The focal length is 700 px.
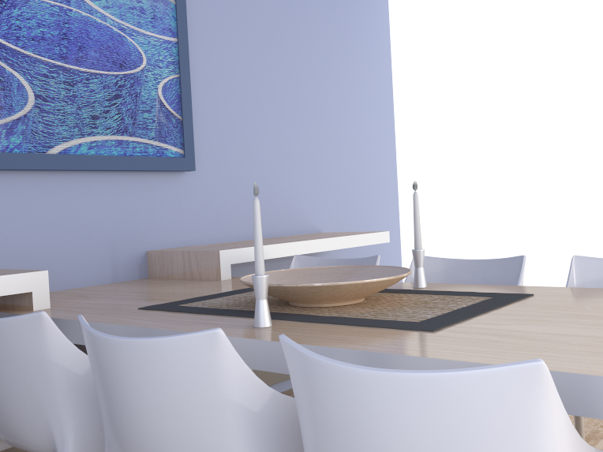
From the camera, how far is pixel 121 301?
2.31 meters

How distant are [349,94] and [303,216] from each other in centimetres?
91

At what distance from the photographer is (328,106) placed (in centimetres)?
421

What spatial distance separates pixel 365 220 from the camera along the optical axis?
4.49 meters

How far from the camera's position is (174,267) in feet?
9.85

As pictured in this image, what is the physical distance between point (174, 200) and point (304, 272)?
1204mm

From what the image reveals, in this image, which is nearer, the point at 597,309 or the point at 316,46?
the point at 597,309

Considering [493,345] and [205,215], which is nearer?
[493,345]

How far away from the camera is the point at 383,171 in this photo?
15.3 feet

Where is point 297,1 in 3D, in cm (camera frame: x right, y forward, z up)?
(-2, 400, 128)

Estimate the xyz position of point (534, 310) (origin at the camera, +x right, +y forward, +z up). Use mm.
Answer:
(564, 1701, -204)

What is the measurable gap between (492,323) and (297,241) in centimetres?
172

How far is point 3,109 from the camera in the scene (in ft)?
8.32

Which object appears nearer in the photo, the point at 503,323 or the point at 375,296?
the point at 503,323

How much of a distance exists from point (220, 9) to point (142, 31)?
23.7 inches

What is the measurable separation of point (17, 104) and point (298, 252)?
1347 millimetres

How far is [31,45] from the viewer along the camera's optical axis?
103 inches

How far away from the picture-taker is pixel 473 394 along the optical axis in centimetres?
90

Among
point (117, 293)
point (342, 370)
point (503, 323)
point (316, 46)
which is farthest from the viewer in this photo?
point (316, 46)

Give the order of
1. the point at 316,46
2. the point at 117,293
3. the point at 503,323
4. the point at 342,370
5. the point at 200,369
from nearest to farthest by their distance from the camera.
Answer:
the point at 342,370, the point at 200,369, the point at 503,323, the point at 117,293, the point at 316,46

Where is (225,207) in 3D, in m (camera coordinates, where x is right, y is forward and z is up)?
(-0.38, 3.50, 0.09)

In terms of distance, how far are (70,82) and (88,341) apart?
162cm

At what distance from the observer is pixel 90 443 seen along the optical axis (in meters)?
1.68
